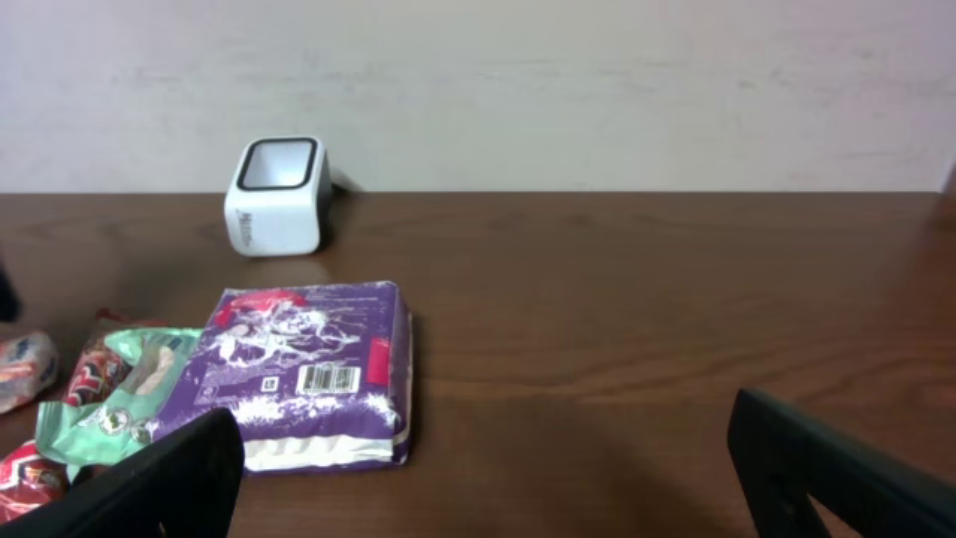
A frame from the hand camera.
Q: Would someone who claims the barcode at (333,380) lies left of the image centre be mistaken?
A: No.
Q: Suppose the barcode leans over sideways onto the green packet at (91,434). Which side of the barcode should be propped, right or left, camera's view?
A: Left.
Q: Moving rightward in the image from the purple liner pack, is the gripper heading away from or toward the green packet at (91,434)?
A: Away from.
Q: Of the left or right border of the picture, which does the purple liner pack sit away from?
A: Right.
